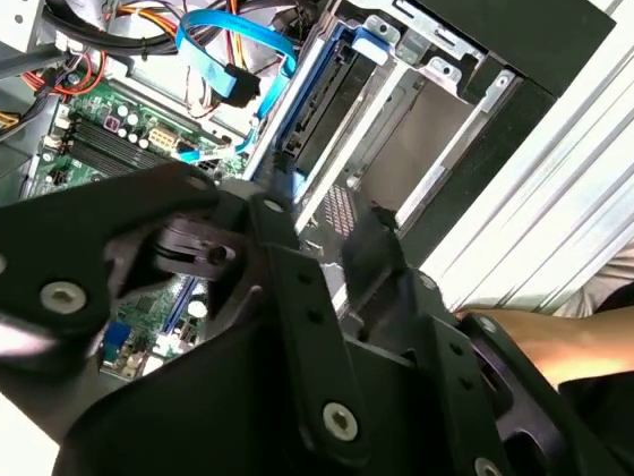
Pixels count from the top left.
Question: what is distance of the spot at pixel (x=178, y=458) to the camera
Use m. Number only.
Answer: 0.057

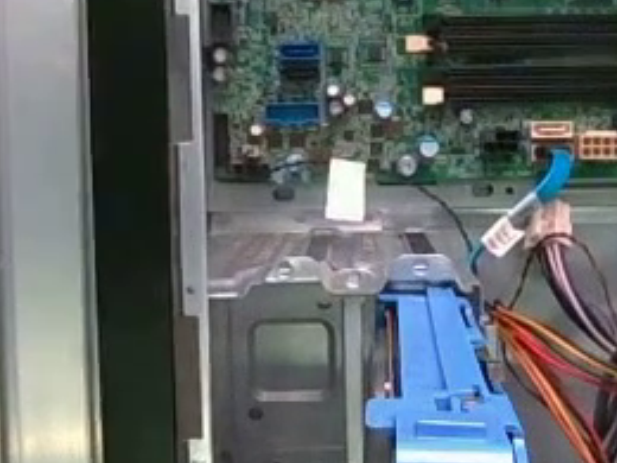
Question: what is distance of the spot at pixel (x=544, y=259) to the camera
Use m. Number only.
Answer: 0.381

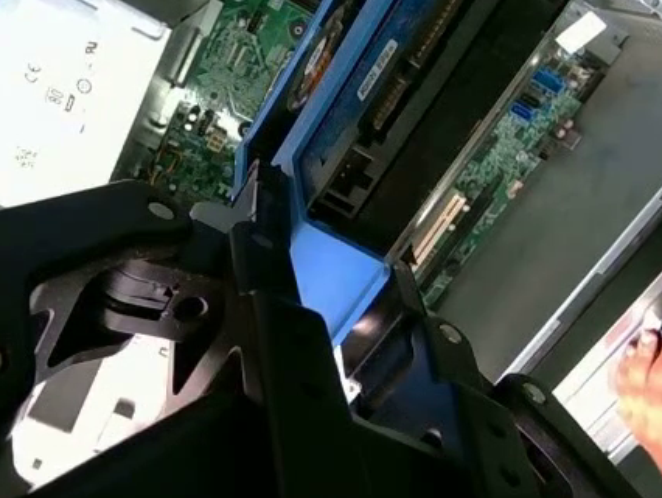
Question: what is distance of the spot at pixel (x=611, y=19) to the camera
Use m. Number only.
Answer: 0.397

